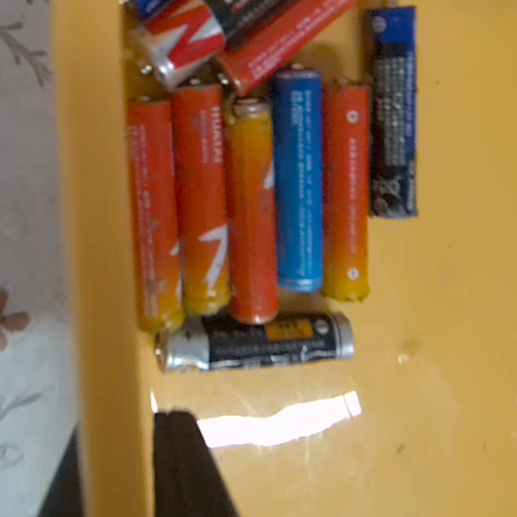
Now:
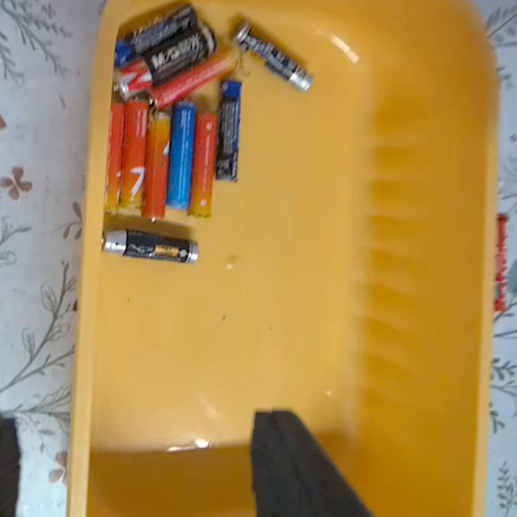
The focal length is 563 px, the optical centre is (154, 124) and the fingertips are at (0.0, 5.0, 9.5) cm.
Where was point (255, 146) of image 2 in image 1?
[438, 130]
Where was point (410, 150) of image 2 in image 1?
out of view
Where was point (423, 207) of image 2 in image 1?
out of view
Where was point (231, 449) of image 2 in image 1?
out of view
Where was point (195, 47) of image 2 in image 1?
out of view
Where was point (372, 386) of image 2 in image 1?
out of view
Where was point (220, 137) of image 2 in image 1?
[376, 133]
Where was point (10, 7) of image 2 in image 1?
out of view
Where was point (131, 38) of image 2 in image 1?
out of view
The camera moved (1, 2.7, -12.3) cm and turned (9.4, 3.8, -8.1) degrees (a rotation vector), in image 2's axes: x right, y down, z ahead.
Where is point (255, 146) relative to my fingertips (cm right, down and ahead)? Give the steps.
Same point in image 1: (438, 130)
Lens distortion: small
Without the rotation = (438, 130) rotated by (-9.4, -3.8, 8.1) degrees = (388, 259)
Parallax in x = 388 − 255 = 133 px
Pixels from centre = 388 − 154 = 234 px
Depth = (focal length × move right − pixels from centre × move ahead) ÷ parallax = (563 × 1 − 234 × (-12.3)) ÷ 133 = (563 − (-2878.2)) ÷ 133 = 3441.2 ÷ 133 = 25.9 cm
Right of the camera = (x − centre x) × depth ÷ focal length = (255 − 154) × 25.9 ÷ 563 = 4.6 cm
Down from the camera = (y − centre y) × depth ÷ focal length = (146 − 124) × 25.9 ÷ 563 = 1.0 cm
Offset = (right, down, depth) − fingertips = (4.6, 1.0, 25.9) − (0.0, 5.0, 9.5) = (4.6, -4.0, 16.4) cm
Between the fingers? no
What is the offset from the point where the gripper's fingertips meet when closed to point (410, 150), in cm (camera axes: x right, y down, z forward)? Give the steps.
Same point in image 1: out of view, so can't triangulate
Depth ≈ 25.0 cm
Right of the camera = (x − centre x) × depth ÷ focal length = (410 − 154) × 25.0 ÷ 563 = 11.4 cm
Down from the camera = (y − centre y) × depth ÷ focal length = (150 − 124) × 25.0 ÷ 563 = 1.2 cm
Offset = (right, down, depth) − fingertips = (11.4, 1.2, 25.0) − (0.0, 5.0, 9.5) = (11.4, -3.8, 15.5) cm
Between the fingers? no
